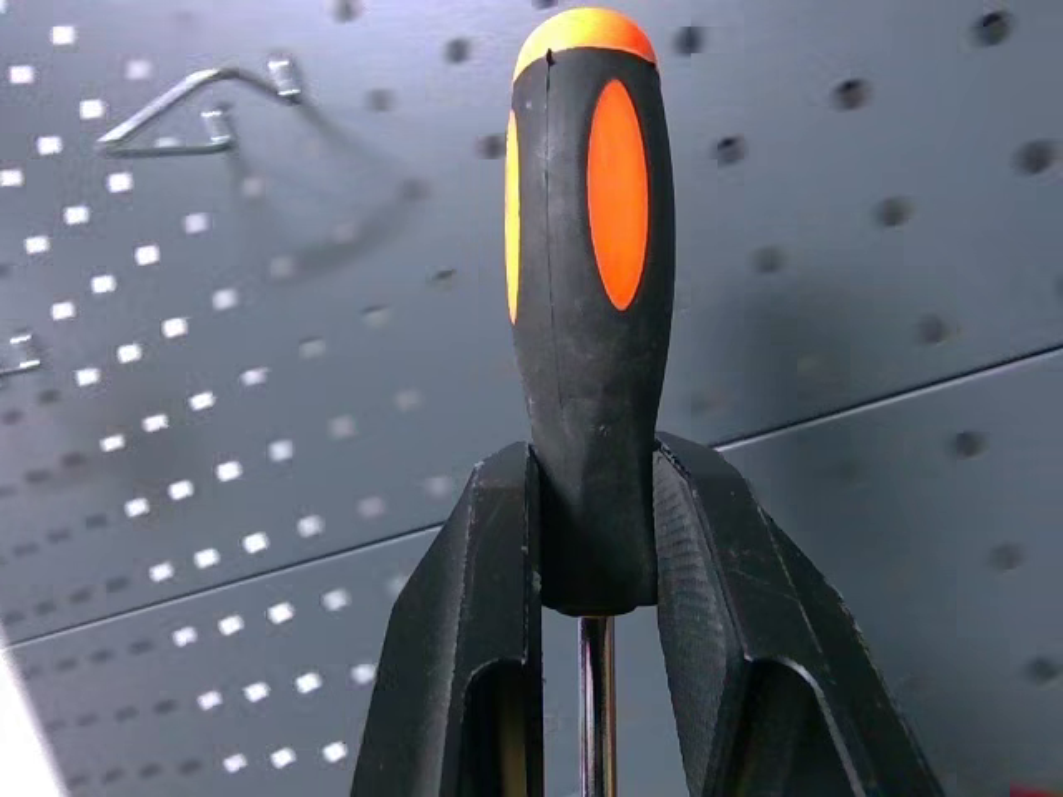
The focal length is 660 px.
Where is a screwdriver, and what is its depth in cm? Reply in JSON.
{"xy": [588, 156], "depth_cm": 8.2}
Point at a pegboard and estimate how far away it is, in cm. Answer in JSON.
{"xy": [271, 389], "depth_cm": 19.3}
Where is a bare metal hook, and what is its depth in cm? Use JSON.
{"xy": [283, 87], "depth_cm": 17.6}
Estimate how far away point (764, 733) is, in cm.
6.1
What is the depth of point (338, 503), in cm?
19.4
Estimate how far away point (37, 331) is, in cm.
21.1
